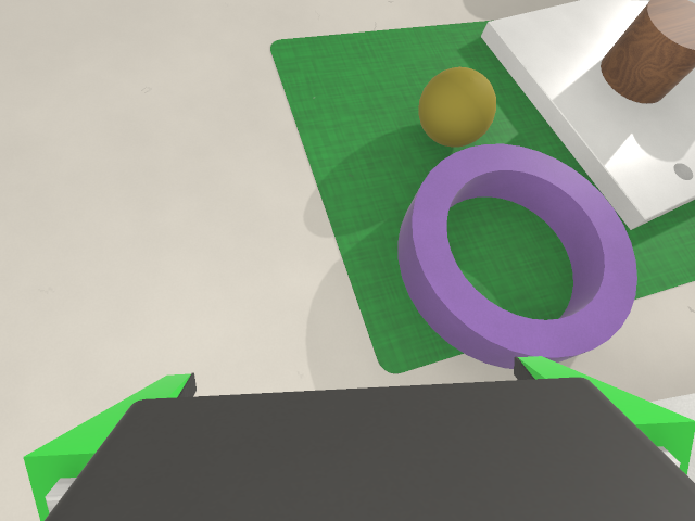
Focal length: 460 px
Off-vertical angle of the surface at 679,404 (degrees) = 0
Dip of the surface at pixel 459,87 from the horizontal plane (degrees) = 22
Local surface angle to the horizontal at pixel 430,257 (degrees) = 0
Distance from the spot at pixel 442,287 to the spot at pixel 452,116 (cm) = 9
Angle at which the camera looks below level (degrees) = 64
